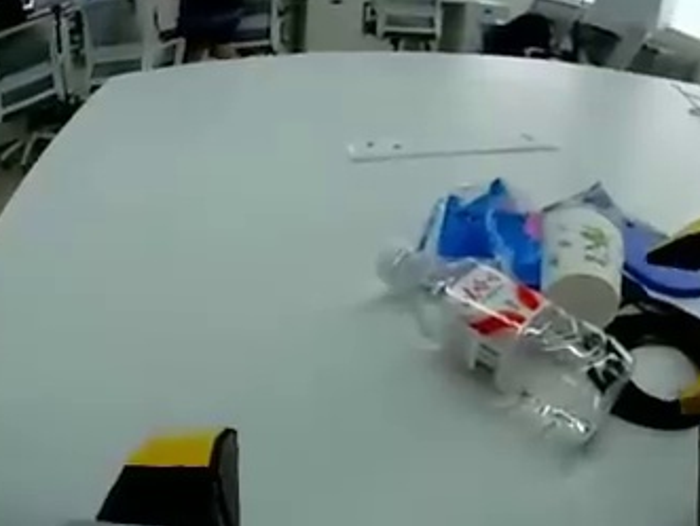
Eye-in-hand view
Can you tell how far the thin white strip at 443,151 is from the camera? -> 21.0 inches
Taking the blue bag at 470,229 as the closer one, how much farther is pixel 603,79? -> 25.6 inches
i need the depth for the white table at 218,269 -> 13.7 inches
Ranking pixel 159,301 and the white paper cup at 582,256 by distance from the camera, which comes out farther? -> pixel 159,301
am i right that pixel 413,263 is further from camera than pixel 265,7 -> nope
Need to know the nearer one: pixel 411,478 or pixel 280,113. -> pixel 411,478
